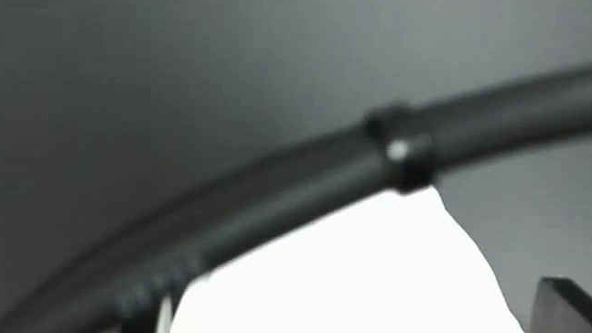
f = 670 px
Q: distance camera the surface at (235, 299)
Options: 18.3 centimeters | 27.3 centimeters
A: 27.3 centimeters
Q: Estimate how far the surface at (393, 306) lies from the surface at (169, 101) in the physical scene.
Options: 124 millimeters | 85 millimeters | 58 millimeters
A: 124 millimeters
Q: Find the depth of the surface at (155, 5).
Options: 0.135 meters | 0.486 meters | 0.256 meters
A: 0.256 meters
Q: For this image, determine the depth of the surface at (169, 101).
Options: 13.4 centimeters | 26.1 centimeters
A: 26.1 centimeters
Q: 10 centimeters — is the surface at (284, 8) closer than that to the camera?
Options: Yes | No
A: No
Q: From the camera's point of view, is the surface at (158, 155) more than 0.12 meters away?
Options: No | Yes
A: Yes
